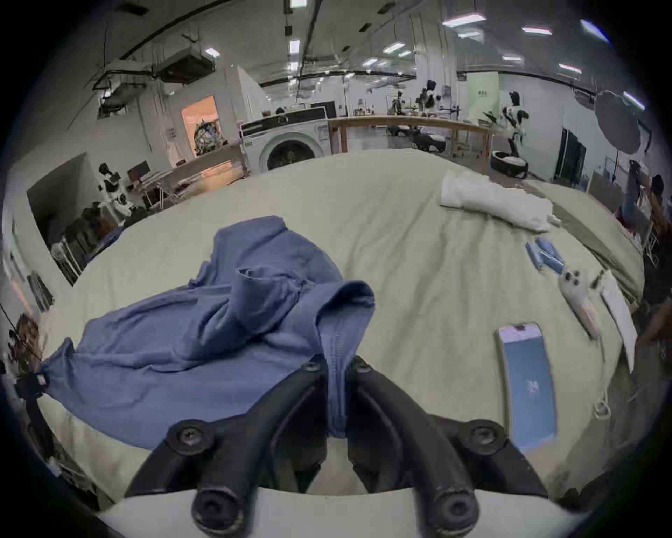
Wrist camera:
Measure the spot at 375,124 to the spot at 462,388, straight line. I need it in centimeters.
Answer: 157.9
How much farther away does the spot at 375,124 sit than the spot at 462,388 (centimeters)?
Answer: 104.4
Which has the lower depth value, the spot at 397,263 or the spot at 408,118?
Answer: spot at 397,263
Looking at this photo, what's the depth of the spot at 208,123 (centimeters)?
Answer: 109.9
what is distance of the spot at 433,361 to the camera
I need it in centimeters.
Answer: 17.2
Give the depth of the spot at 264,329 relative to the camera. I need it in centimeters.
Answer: 17.2
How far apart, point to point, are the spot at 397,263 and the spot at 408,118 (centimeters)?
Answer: 150.8
